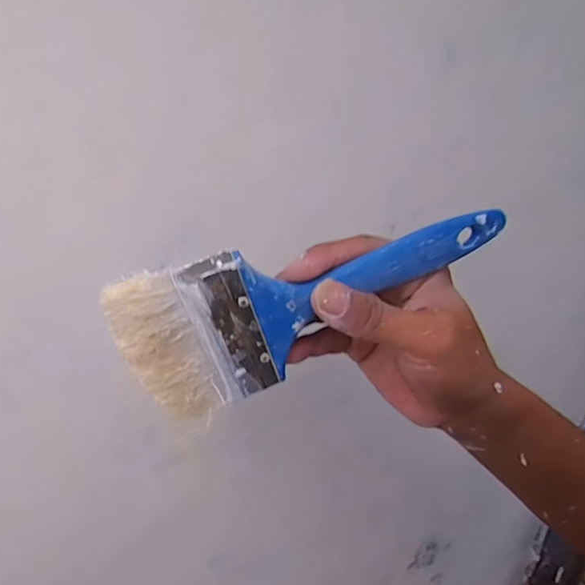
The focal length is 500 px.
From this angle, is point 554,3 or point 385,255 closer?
point 385,255

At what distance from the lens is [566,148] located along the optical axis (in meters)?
0.665

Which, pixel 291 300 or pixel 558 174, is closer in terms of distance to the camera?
pixel 291 300

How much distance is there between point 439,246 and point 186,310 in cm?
12.2

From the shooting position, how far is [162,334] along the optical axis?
210mm

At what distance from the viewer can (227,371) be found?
0.231m

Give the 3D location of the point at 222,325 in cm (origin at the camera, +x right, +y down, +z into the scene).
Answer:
(-3.2, 1.5, 22.0)

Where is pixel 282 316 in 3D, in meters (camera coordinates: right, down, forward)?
(-0.005, 0.011, 0.227)

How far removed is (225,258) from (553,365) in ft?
2.343

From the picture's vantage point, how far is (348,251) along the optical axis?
23.2 cm

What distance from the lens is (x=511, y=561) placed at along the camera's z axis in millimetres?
889

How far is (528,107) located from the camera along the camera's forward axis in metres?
0.634

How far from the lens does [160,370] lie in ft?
0.718

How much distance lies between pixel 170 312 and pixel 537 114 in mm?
603

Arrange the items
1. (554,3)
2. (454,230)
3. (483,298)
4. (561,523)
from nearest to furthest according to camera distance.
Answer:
(454,230), (561,523), (554,3), (483,298)

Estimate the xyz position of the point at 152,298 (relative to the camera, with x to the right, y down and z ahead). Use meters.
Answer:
(-0.058, 0.002, 0.204)

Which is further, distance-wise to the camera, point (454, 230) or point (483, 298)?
point (483, 298)

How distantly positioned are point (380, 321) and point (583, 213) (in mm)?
615

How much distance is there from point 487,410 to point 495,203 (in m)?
0.629

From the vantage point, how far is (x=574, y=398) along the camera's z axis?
2.477 ft

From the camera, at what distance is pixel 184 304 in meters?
0.211

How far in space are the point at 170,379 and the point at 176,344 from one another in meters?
0.019

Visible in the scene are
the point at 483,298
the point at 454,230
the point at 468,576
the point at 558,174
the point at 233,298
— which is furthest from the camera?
the point at 468,576
